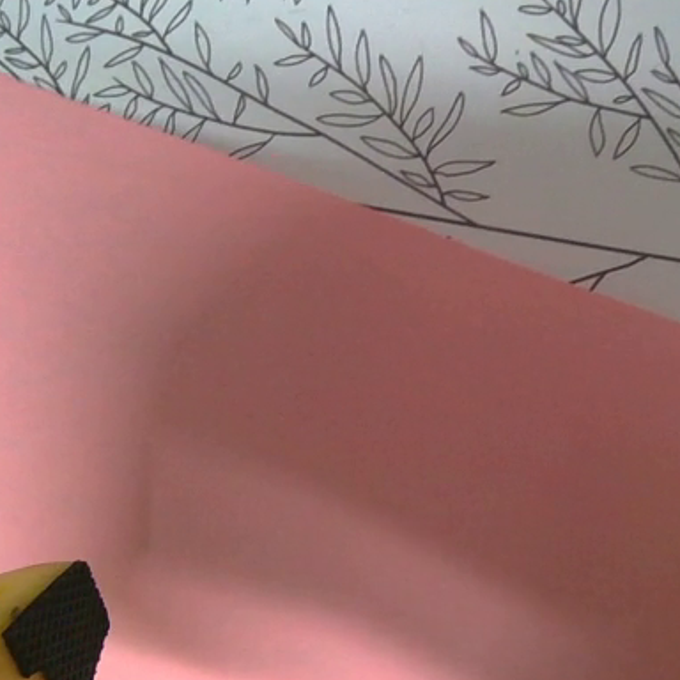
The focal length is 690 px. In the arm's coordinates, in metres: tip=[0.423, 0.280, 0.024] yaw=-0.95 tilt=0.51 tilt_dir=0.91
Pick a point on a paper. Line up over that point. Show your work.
Paper: at (392, 505)
Going straight down, the gripper lands at: (448, 573)
Offset right in the image ≈ -0.008 m
Offset up in the image ≈ 0.009 m
Image right, in the arm's axes = (cos(yaw), sin(yaw)) = (cos(-0.95), sin(-0.95)) = (0.582, -0.813)
Image up, in the arm's axes = (-sin(yaw), cos(yaw)) = (0.813, 0.582)
Move = offset right × image right + offset up × image up = -0.008 × (0.582, -0.813) + 0.009 × (0.813, 0.582) = (0.003, 0.012) m
Target = tip + move = (0.423, 0.280) + (0.003, 0.012) = (0.426, 0.292) m
Length of the move = √(0.003² + 0.012²) = 0.012 m
Lined up before the move (within 0.02 m)? 0.012 < 0.02, so yes
